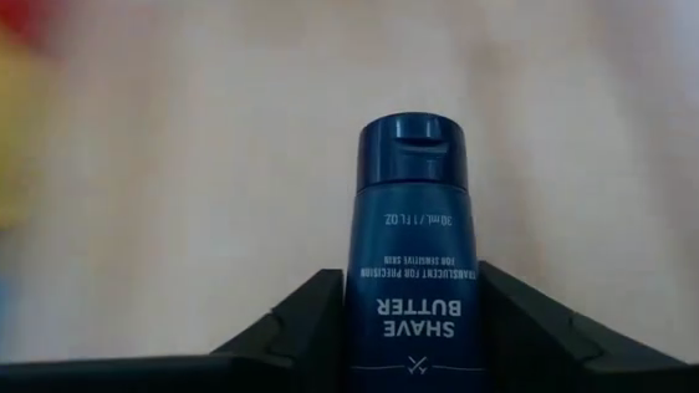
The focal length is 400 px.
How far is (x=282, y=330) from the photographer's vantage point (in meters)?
0.07

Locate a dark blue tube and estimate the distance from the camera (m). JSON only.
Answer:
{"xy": [407, 287], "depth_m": 0.084}

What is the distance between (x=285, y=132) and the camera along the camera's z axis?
16.0 centimetres

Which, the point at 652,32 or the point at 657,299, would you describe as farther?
the point at 652,32

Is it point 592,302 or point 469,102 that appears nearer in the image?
point 592,302

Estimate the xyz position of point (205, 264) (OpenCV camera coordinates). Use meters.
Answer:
(-0.053, 0.025, 0.152)

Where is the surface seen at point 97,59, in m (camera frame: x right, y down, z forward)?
(-0.125, -0.068, 0.207)

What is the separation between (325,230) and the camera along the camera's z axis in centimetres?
14.2

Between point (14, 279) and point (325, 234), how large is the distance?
14.1 cm

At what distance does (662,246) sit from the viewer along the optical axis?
110mm

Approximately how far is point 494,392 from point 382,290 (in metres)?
0.03

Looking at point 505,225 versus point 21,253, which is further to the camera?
point 21,253

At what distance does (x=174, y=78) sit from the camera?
18.7cm

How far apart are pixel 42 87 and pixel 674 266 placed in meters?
0.28

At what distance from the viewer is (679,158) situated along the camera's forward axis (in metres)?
0.12

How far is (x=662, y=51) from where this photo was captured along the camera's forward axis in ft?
0.42

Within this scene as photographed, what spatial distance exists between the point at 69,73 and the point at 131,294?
0.413ft

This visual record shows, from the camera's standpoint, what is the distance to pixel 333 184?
14.7cm
